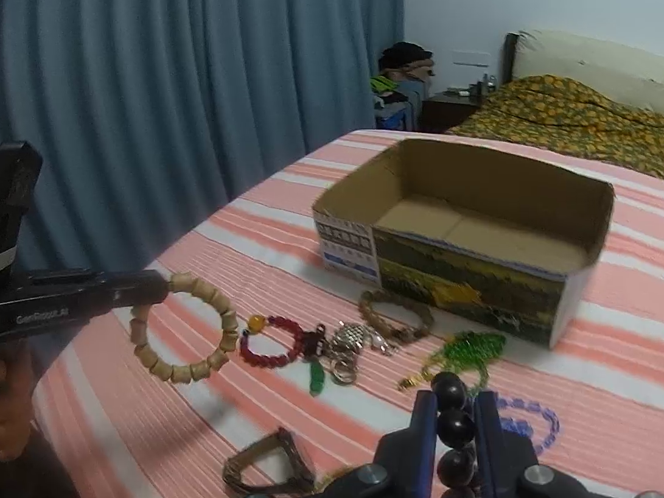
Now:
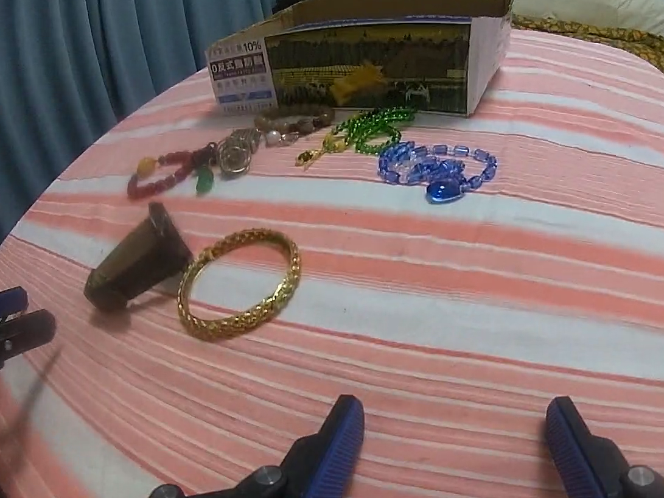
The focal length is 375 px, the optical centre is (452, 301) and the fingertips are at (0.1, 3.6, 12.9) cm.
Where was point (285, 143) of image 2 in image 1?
[388, 352]
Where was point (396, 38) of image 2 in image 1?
[497, 275]
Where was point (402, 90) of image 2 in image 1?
[496, 315]
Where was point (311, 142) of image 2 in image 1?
[412, 358]
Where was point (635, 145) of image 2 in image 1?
out of view
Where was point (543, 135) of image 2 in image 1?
[607, 383]
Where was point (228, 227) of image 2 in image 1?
[343, 451]
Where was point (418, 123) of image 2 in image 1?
[505, 355]
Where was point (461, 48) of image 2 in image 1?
[553, 299]
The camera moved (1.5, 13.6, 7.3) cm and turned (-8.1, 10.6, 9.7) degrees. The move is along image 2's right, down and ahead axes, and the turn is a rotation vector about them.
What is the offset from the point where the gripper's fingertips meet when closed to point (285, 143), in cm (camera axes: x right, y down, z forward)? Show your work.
Match in image 1: (388, 352)
Lens distortion: too large to triangulate
Depth by eye ~ 25.2 cm
Right of the camera ~ -13.1 cm
Down from the camera ~ -12.4 cm
Offset = (right, down, depth) - fingertips = (-13.1, -12.4, 25.2) - (0.1, 3.6, 12.9) = (-13.2, -16.0, 12.3) cm
Would the fingertips close on that exact spot? no
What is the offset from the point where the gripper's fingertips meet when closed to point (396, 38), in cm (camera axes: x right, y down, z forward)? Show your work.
Match in image 1: (497, 275)
Lens distortion: too large to triangulate
Depth by eye ~ 23.3 cm
Right of the camera ~ -4.3 cm
Down from the camera ~ -20.3 cm
Offset = (right, down, depth) - fingertips = (-4.3, -20.3, 23.3) - (0.1, 3.6, 12.9) = (-4.4, -23.9, 10.4) cm
Would the fingertips close on that exact spot? no
